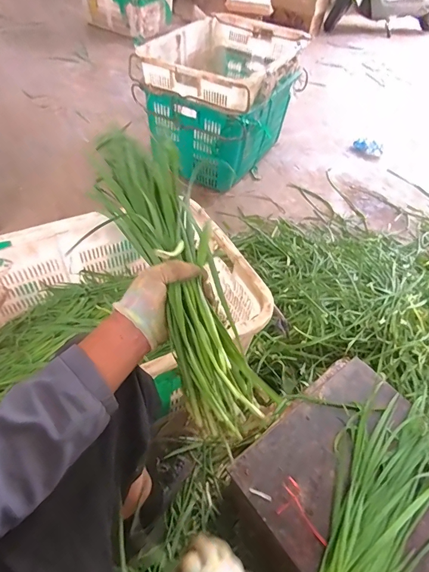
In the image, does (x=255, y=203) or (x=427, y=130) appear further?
(x=427, y=130)

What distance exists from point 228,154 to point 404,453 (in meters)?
1.221

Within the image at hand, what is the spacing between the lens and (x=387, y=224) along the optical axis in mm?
1589

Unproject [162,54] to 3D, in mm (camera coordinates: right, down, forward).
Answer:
(-217, -973, 1561)

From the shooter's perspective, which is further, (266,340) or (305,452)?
(266,340)

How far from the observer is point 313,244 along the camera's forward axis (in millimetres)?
1381

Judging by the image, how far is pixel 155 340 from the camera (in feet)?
1.477

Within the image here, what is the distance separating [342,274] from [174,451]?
74.1cm

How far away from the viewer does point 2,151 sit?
6.311ft

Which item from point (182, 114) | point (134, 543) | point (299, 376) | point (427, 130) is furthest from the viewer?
point (427, 130)

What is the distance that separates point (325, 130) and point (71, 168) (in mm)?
1484

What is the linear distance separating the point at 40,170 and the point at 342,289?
1476mm

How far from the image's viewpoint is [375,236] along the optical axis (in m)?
1.510

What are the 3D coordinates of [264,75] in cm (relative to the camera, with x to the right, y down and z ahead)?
(17.9, -75.8, 133.7)

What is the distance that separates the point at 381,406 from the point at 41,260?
84.0cm

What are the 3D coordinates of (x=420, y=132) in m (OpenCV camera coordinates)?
(1.285, -0.955, 2.312)

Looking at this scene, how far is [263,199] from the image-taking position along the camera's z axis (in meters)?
1.645

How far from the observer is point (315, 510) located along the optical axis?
61.5 centimetres

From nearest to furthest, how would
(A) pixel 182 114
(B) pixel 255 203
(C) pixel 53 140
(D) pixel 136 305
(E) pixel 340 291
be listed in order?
1. (D) pixel 136 305
2. (E) pixel 340 291
3. (A) pixel 182 114
4. (B) pixel 255 203
5. (C) pixel 53 140

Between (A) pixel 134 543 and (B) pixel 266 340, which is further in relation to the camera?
(B) pixel 266 340

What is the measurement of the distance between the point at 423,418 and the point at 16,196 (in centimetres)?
175.4

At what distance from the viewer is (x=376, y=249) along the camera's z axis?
140.8 centimetres

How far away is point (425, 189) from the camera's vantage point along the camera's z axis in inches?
71.81
